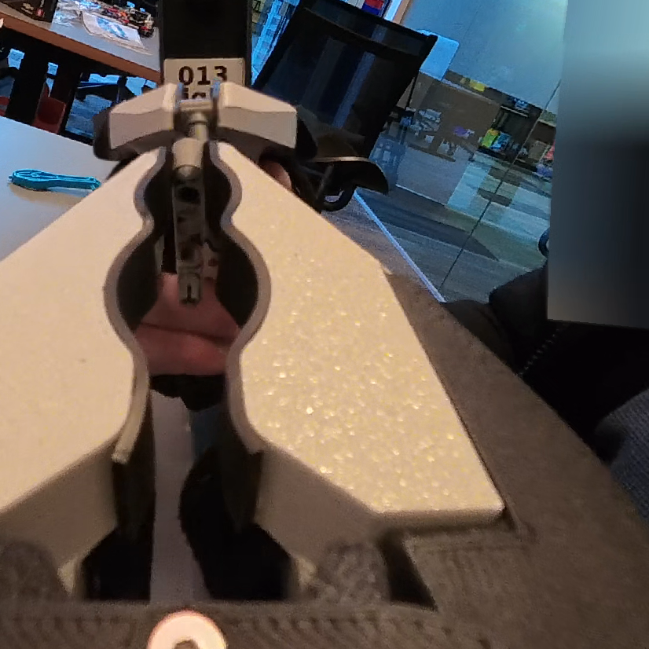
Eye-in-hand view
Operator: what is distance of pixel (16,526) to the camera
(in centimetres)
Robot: Approximately 6.2 centimetres
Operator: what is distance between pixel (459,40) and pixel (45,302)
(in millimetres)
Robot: Approximately 4773 millimetres
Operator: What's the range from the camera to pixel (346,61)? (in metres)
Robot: Approximately 1.897 metres
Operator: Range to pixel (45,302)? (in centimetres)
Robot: Approximately 8.4 centimetres
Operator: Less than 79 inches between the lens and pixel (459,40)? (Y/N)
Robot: N
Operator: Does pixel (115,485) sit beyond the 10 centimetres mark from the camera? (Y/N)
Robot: N
